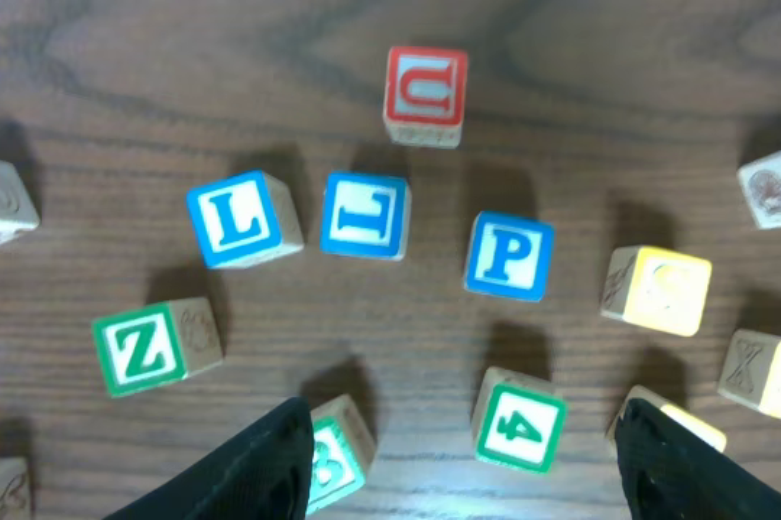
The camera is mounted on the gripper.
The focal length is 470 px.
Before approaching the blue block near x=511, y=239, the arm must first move 2.0 centimeters right and 0.0 centimeters up.
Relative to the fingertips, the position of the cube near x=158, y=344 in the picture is higher.
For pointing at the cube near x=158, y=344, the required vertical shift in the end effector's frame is down.
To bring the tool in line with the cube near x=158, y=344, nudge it left.
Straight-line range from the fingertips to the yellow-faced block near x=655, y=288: 11.7 centimeters.
